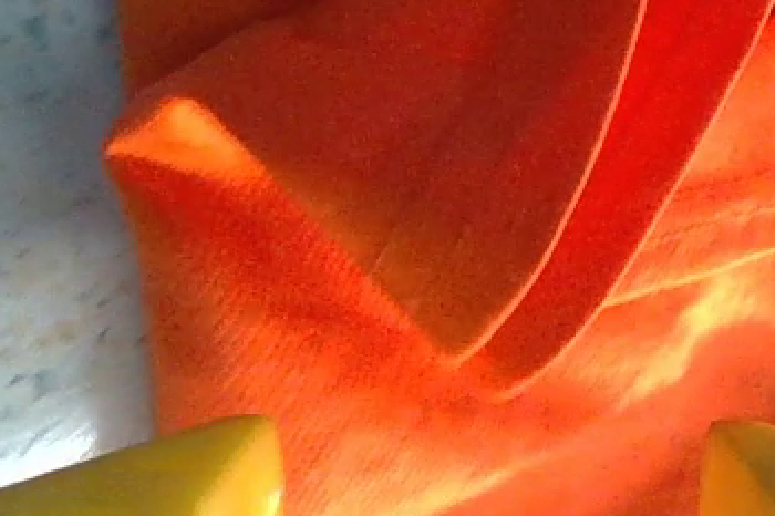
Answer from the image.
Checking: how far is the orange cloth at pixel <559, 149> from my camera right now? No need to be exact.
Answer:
0.10 m
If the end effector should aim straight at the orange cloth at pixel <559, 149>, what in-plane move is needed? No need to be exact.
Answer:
0.01 m to the right, then 0.03 m up
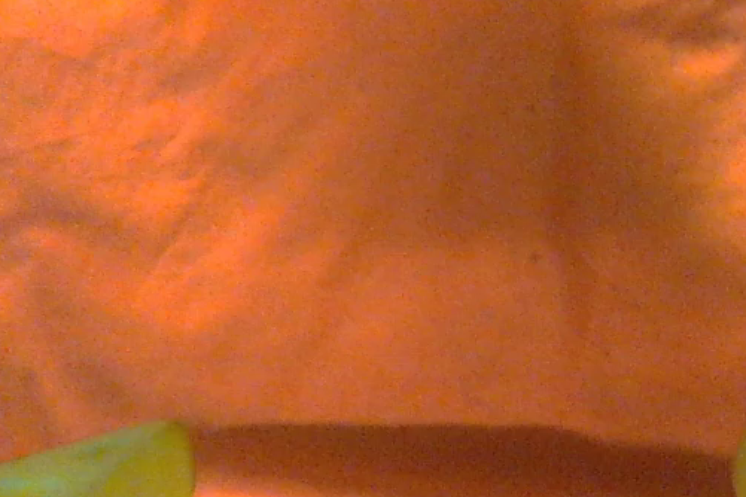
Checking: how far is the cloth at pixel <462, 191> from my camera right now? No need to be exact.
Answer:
0.18 m
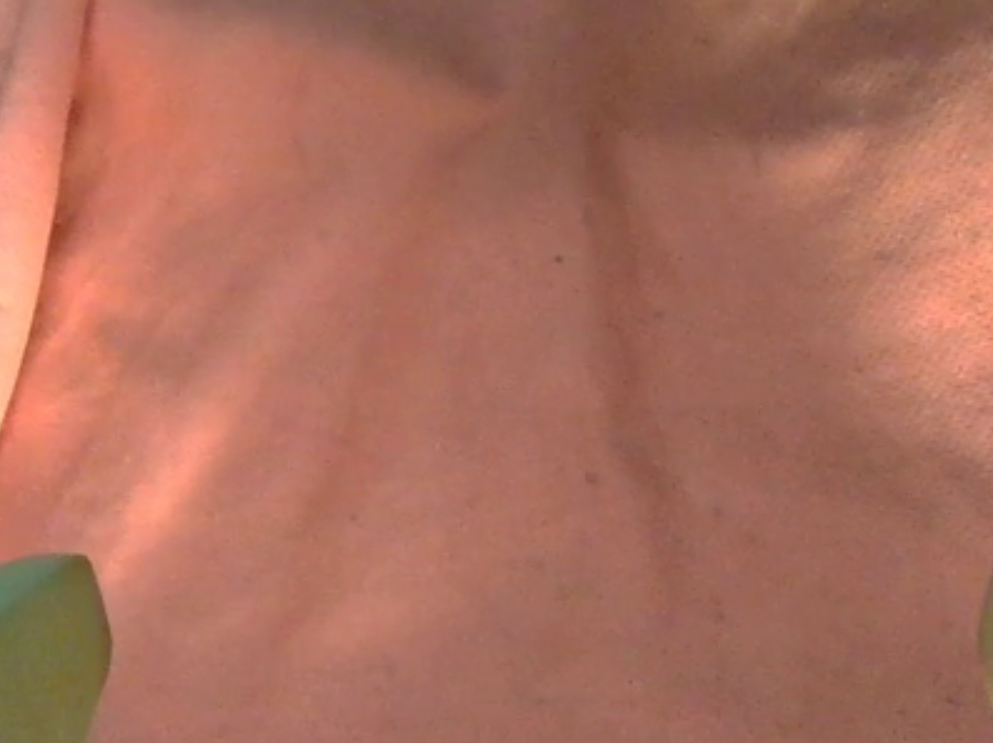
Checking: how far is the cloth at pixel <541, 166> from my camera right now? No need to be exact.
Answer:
0.20 m
